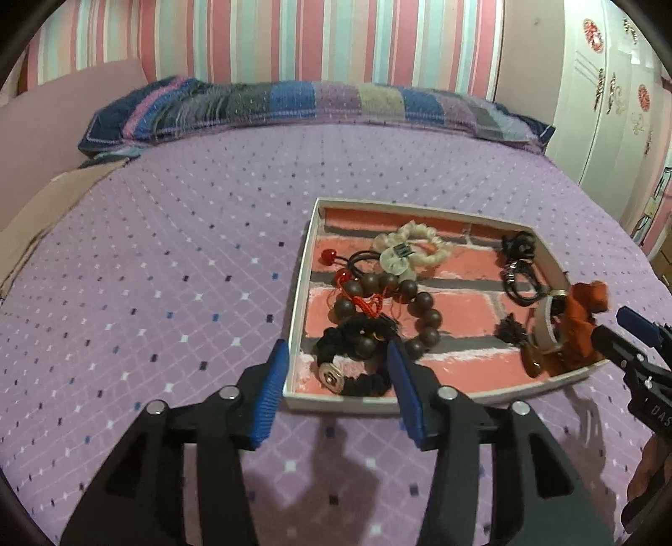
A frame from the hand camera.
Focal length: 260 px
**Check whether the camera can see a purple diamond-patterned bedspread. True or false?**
True.

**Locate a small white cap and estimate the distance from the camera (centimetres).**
This image doesn't seem to have a small white cap in it.

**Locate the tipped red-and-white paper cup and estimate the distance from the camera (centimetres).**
I don't see the tipped red-and-white paper cup anywhere in the frame.

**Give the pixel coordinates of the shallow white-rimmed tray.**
x=299, y=294

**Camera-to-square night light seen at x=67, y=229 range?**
I can't answer that: there isn't a square night light in the photo.

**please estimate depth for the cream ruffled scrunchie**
About 26.3 centimetres from the camera.

